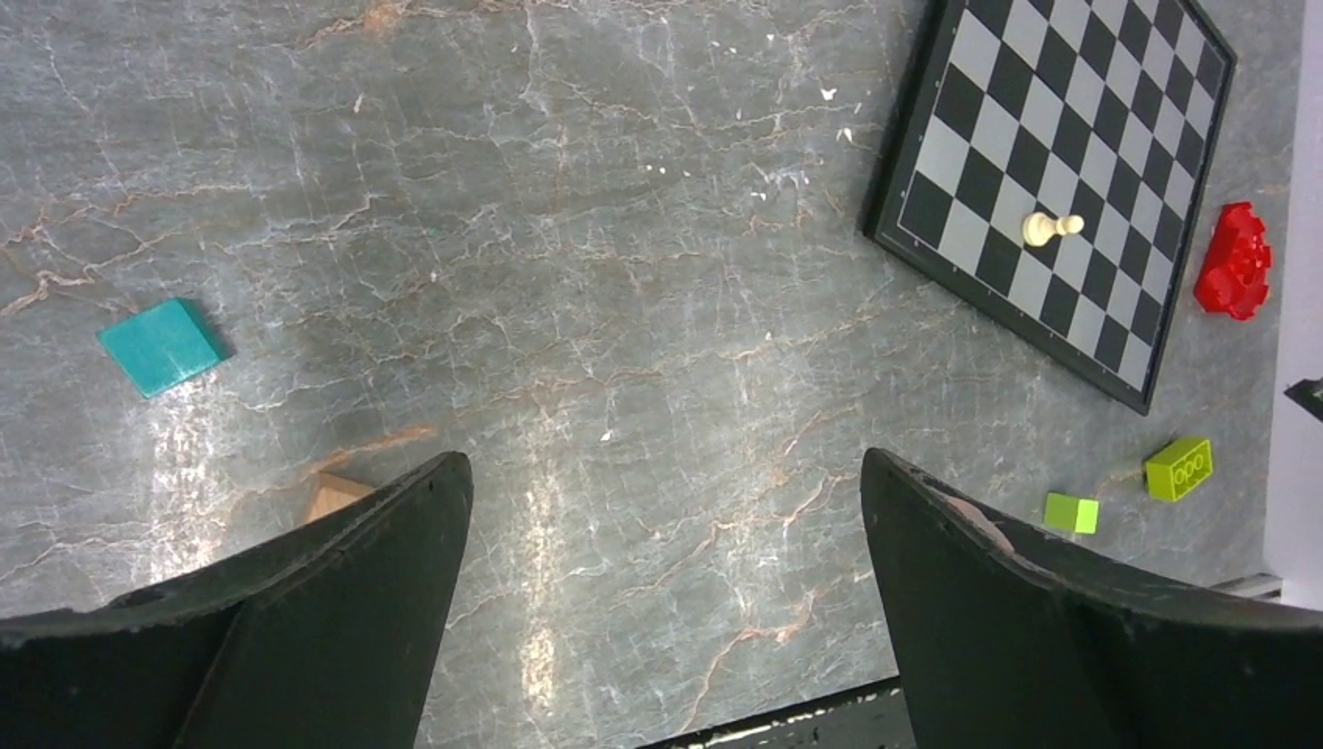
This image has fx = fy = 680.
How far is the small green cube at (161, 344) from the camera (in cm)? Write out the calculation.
True span ~ 2.5 cm
Opposite edges: (145, 310), (180, 382)
Span in pixels = sqrt((180 - 145)**2 + (382 - 310)**2) = 80 px
Distance = focal length * true span / span in pixels = 680 * 2.5 / 80 = 21.2 cm
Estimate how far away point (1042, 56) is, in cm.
43.2
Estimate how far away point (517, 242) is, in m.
0.30
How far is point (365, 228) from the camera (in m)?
0.27
